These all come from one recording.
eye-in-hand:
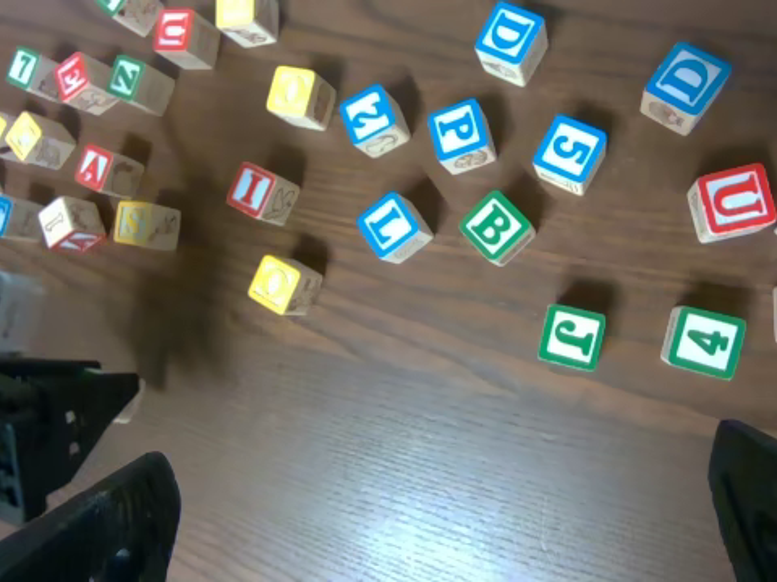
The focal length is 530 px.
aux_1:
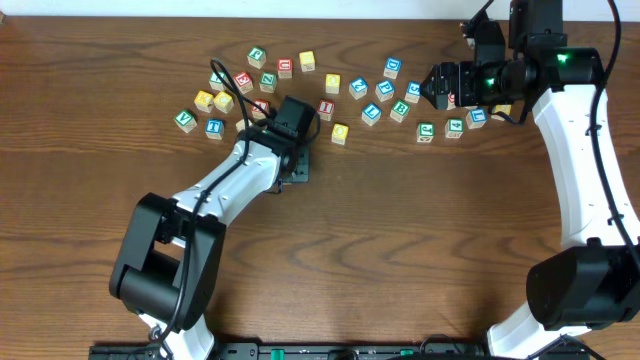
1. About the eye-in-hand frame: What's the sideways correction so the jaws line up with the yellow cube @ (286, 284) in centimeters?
left: 9 centimeters
